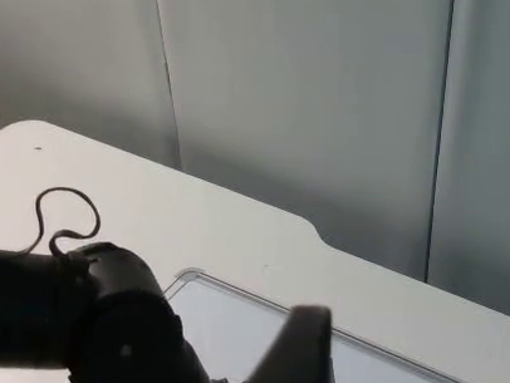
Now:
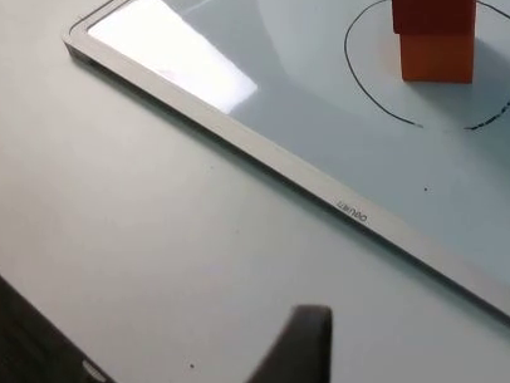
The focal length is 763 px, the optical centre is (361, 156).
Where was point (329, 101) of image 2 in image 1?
out of view
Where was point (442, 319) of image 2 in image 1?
out of view
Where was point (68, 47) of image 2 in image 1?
out of view
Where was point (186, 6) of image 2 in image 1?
out of view
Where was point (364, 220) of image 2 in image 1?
out of view
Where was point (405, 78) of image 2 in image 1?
out of view
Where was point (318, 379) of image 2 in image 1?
on the gripper
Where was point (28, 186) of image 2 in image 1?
out of view
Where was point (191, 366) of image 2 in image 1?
out of view
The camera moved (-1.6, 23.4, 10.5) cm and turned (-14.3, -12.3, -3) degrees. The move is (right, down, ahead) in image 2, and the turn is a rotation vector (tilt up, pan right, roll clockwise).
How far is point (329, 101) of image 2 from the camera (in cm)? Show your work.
Match in image 1: out of view, so can't triangulate
Estimated depth ~ 52.9 cm
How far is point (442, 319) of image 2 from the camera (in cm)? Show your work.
Match in image 1: out of view, so can't triangulate
Estimated depth ~ 42.3 cm
